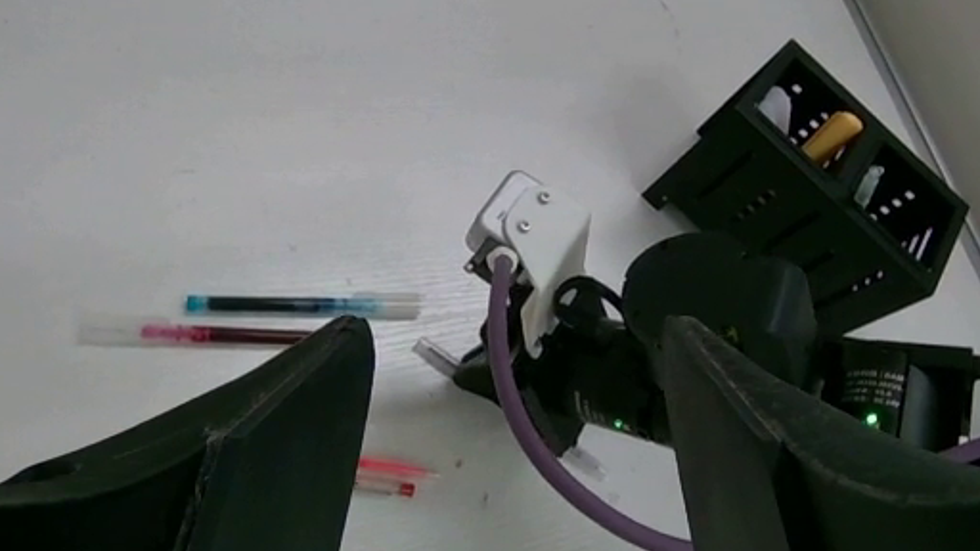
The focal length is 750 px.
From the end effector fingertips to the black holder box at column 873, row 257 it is 430 millimeters.
